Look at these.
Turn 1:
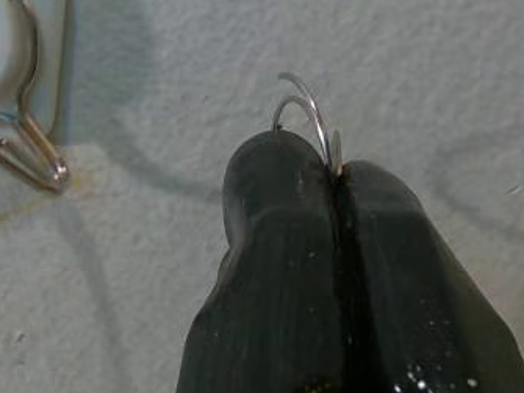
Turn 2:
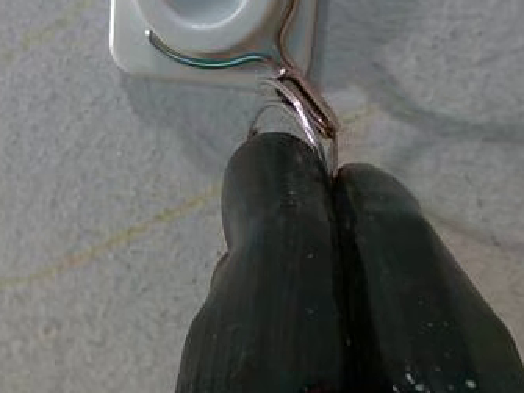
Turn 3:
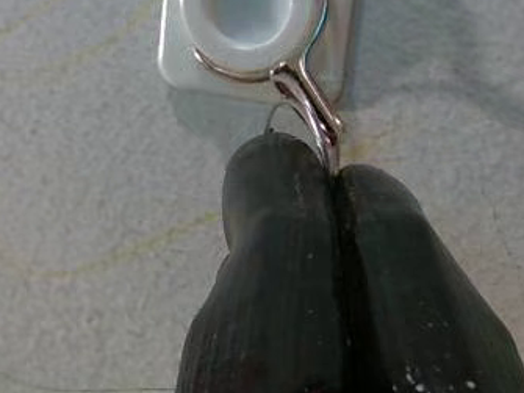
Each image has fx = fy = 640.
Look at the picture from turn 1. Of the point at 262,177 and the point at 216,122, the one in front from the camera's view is the point at 262,177.
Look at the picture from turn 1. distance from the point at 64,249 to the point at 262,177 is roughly 7.7 cm
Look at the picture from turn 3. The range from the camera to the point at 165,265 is 16.4 cm.
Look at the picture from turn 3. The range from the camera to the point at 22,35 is 15.8 cm.
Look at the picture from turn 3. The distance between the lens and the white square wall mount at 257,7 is 13.6 cm.
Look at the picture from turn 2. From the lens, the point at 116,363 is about 16.0 cm away.
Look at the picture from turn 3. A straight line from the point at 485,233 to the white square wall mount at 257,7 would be 7.2 cm long.
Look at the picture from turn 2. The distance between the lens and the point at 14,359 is 16.6 cm.
